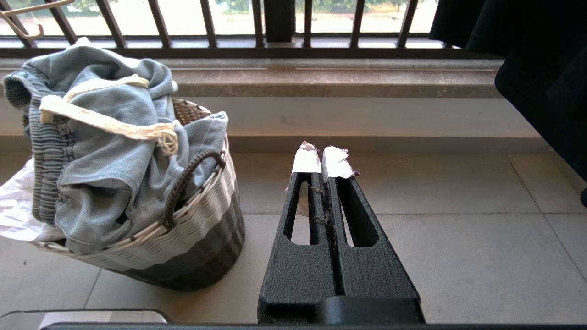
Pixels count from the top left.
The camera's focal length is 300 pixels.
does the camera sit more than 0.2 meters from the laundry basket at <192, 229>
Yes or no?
yes
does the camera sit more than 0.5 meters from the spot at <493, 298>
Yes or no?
yes
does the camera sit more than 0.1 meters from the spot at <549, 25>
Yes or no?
yes
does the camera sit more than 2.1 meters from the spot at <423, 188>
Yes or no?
no
